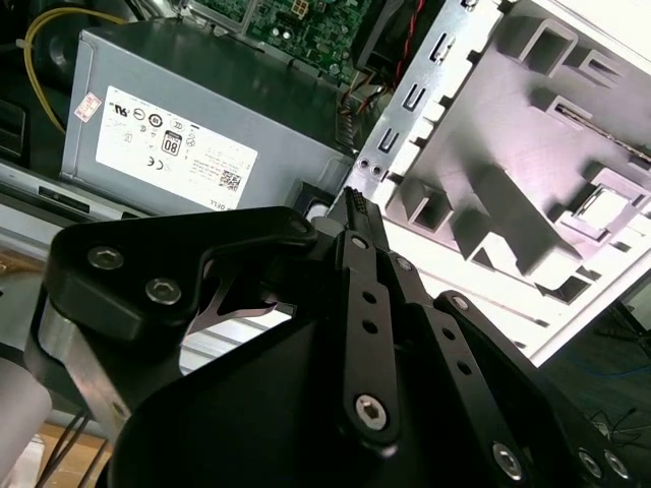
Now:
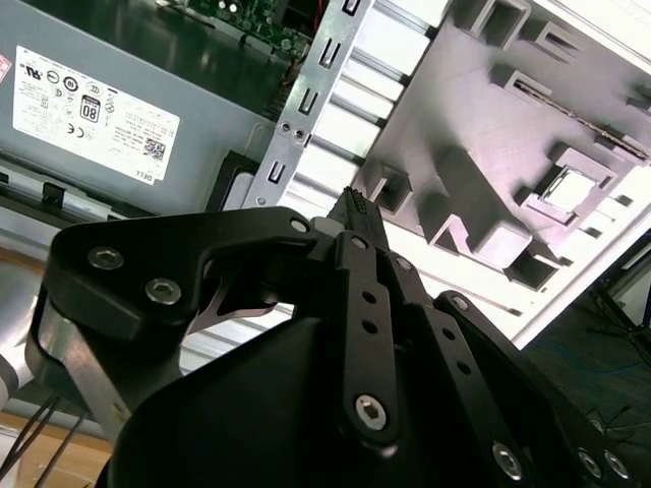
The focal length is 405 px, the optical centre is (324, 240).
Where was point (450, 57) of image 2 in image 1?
[492, 81]
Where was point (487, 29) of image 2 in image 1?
[531, 56]
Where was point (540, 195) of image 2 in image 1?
[574, 213]
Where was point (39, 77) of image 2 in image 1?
[125, 114]
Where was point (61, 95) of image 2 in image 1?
[145, 130]
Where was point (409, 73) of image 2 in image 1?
[451, 96]
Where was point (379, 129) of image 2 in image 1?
[419, 149]
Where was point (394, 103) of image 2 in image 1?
[434, 124]
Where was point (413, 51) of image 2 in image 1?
[456, 74]
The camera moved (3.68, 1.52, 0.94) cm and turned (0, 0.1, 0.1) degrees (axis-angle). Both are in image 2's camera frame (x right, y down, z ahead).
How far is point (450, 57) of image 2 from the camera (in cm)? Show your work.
Match in image 1: (492, 81)
Lens distortion: small
With the camera's turn undone = (492, 81) rotated by (0, -0.1, -0.1) degrees = (491, 81)
Disparity in x = 491 - 450 = 41 px
Pixels from centre = 491 - 324 = 167 px
Depth = (focal length * move right - pixels from centre * move ahead) / disparity = (405 * 3.68 - 167 * 0.94) / 41 = (1490.4 - 156.98) / 41 = 1333.42 / 41 = 32.5 cm
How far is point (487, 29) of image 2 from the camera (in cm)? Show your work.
Match in image 1: (531, 56)
Lens distortion: small
With the camera's turn undone = (531, 56) rotated by (0, -0.1, -0.1) degrees = (530, 56)
Disparity in x = 530 - 487 = 43 px
Pixels from centre = 530 - 324 = 206 px
Depth = (focal length * move right - pixels from centre * move ahead) / disparity = (405 * 3.68 - 206 * 0.94) / 43 = (1490.4 - 193.64) / 43 = 1296.76 / 43 = 30.2 cm
